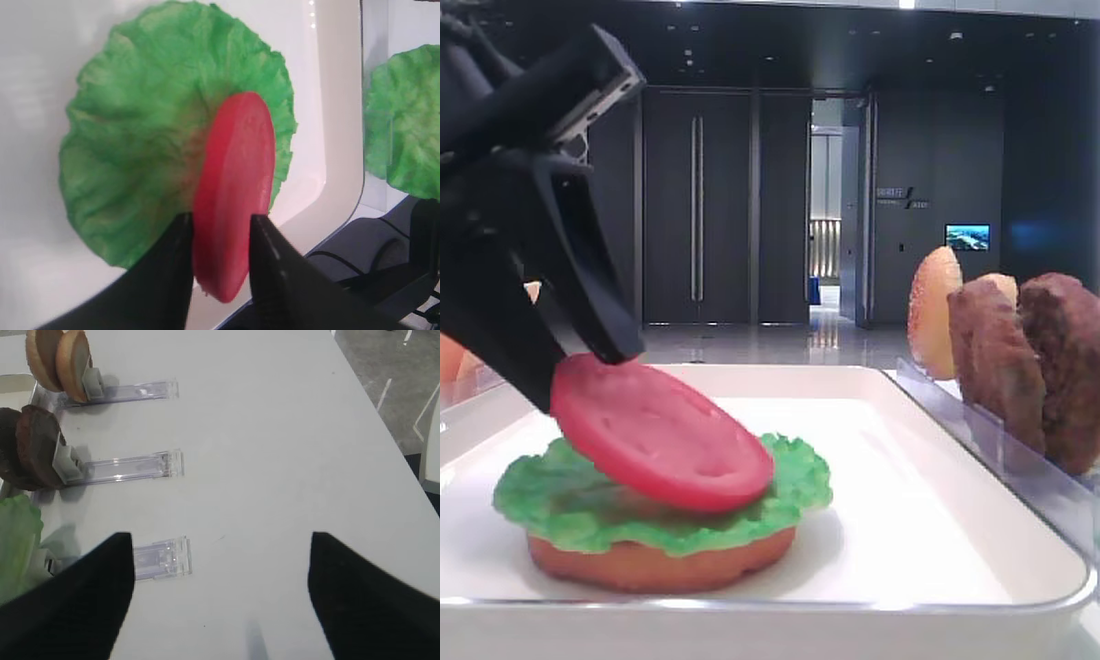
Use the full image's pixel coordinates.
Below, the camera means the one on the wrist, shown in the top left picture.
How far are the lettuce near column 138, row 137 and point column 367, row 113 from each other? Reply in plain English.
About 195 mm, straight-line.
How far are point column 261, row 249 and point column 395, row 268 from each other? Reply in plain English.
About 443 mm, straight-line.
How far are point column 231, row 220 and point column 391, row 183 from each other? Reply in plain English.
About 232 mm, straight-line.
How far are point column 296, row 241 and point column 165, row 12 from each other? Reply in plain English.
About 175 mm, straight-line.
